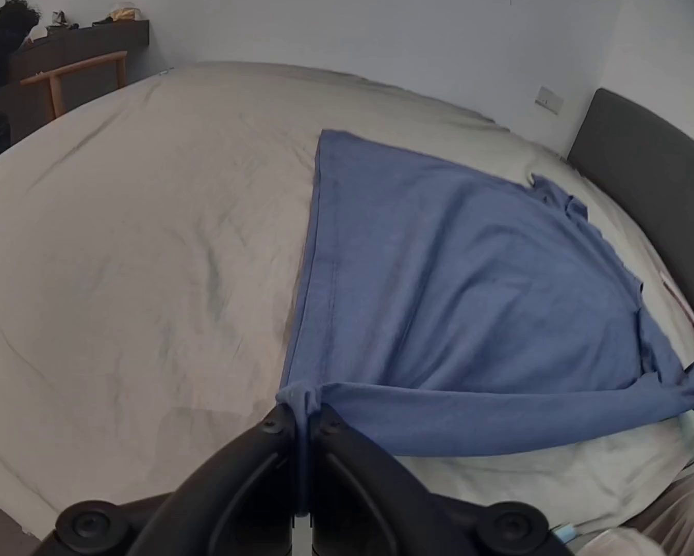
Between the spot at (215,318) and the spot at (165,200), the object deeper in the scene is the spot at (165,200).
The segment joining the spot at (538,121) and the spot at (374,467) has a length of 175.1cm.
Measured from the camera, the spot at (348,295) is 22.3cm away.
Of the spot at (538,121) and the spot at (87,487), the camera is closer to the spot at (87,487).
Taking depth into account, the spot at (348,295) and the spot at (87,487) are 21.8cm apart.
